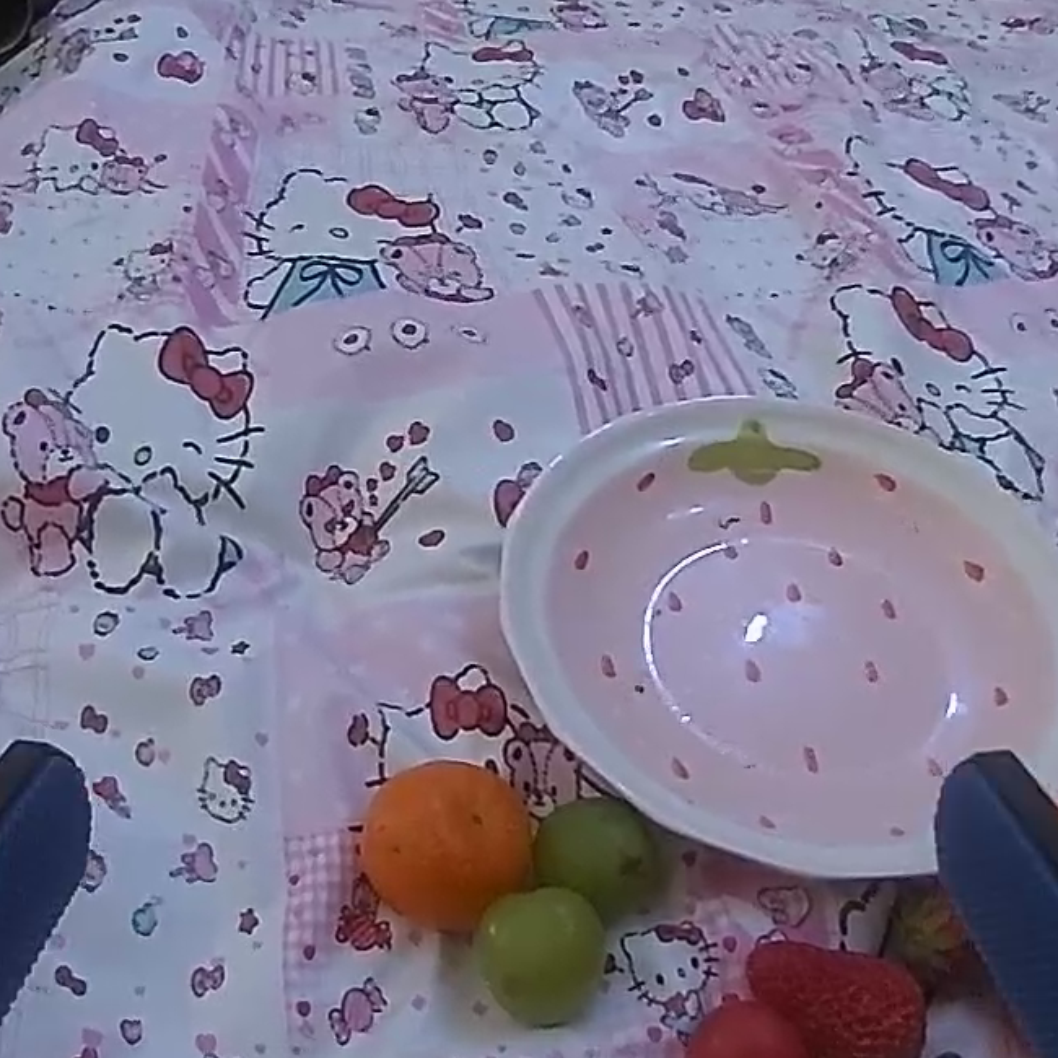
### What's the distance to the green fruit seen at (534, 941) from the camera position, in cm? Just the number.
21.1

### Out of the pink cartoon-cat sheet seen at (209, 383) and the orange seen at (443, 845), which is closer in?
orange

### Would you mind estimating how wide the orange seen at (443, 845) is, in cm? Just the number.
4.2

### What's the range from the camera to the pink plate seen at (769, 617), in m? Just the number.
0.329

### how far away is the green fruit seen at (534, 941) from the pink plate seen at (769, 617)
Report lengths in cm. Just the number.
15.5

